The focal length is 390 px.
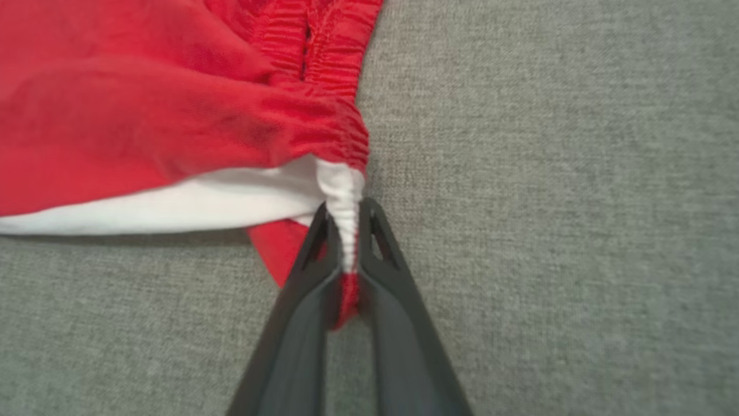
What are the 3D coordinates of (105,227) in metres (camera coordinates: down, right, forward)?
(0.007, -0.083, 0.116)

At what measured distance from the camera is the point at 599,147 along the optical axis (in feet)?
0.333

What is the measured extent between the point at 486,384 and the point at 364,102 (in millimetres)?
80

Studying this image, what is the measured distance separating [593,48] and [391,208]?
7.3cm

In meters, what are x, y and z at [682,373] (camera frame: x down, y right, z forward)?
(0.033, 0.063, 0.084)

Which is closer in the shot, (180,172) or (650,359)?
(650,359)

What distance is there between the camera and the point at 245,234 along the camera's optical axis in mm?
111

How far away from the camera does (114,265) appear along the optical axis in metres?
0.114

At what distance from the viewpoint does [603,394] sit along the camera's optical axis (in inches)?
3.35

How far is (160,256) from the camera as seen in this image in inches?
4.44

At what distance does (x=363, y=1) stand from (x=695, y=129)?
0.329 feet

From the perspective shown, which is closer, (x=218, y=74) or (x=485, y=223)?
(x=485, y=223)

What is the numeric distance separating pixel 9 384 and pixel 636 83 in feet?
0.652

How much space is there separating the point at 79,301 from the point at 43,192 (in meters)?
0.044

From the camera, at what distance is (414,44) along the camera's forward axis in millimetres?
121

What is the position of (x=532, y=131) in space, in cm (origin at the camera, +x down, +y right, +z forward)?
(-2.0, 4.3, 10.5)

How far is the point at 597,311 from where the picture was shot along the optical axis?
9.0cm

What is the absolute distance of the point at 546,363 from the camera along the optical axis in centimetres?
8.8

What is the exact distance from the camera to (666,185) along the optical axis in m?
0.096
